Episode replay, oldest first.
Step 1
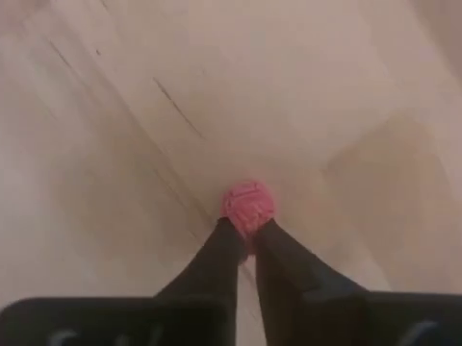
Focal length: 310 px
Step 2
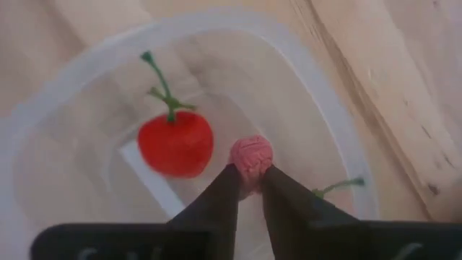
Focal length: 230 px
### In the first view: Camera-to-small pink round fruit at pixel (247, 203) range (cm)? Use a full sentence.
The small pink round fruit at pixel (247, 203) sits 11.7 cm from the camera.

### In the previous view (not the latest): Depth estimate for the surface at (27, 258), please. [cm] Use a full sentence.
The camera's distance to the surface at (27, 258) comes out to 11.5 cm.

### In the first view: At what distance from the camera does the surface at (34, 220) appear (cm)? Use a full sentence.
From where the picture was taken, the surface at (34, 220) is about 11.3 cm away.

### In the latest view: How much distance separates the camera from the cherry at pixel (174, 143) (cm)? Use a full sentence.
The range from the camera to the cherry at pixel (174, 143) is 13.2 cm.

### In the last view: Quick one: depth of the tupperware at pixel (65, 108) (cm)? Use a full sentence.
The camera sees the tupperware at pixel (65, 108) at a depth of 14.7 cm.

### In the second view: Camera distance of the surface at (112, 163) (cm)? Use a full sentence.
The range from the camera to the surface at (112, 163) is 15.4 cm.

